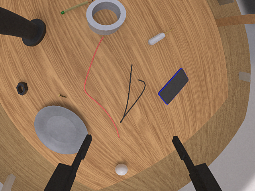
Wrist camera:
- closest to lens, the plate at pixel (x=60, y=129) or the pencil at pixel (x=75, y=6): the pencil
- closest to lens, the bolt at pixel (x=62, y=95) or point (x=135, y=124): the bolt at pixel (x=62, y=95)
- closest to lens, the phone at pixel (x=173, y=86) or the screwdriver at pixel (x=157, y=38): the screwdriver
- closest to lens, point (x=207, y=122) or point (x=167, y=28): point (x=167, y=28)
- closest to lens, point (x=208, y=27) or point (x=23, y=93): point (x=23, y=93)
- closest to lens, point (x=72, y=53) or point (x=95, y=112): point (x=72, y=53)
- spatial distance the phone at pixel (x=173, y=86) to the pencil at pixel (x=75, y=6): 42.9 cm
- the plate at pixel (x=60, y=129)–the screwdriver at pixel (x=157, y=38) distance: 44.7 cm
